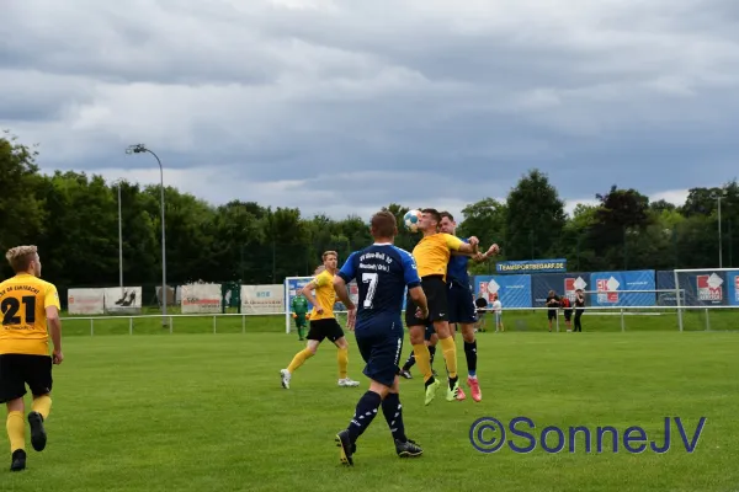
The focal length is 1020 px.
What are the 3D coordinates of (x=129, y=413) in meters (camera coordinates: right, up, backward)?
(-2.88, -2.02, -12.30)

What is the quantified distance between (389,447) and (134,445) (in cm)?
246

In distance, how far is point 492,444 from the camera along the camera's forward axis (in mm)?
8891

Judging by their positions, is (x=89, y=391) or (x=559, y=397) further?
(x=89, y=391)

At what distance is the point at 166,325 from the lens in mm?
52531

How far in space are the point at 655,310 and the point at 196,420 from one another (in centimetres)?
3487

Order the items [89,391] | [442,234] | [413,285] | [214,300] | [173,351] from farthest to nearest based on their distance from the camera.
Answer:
[214,300] → [173,351] → [89,391] → [442,234] → [413,285]

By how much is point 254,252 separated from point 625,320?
2250cm

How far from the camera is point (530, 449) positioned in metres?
8.59

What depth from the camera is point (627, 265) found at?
5094 centimetres

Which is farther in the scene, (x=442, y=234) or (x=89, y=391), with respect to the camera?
(x=89, y=391)

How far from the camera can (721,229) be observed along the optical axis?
49719 mm

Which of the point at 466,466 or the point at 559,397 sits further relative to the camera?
the point at 559,397

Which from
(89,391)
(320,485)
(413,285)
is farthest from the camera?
(89,391)

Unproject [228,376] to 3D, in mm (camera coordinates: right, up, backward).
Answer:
(-2471, -2298, -17891)

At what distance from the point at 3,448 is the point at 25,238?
63.8m

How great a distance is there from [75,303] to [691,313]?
41578 millimetres

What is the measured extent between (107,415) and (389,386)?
5.03m

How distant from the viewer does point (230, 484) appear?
7.47 m

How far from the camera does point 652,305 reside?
45.2 m

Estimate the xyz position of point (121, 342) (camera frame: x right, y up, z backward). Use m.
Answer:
(-9.03, -3.52, -37.16)

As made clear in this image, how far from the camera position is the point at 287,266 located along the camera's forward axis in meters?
57.9

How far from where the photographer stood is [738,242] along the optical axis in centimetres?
4925
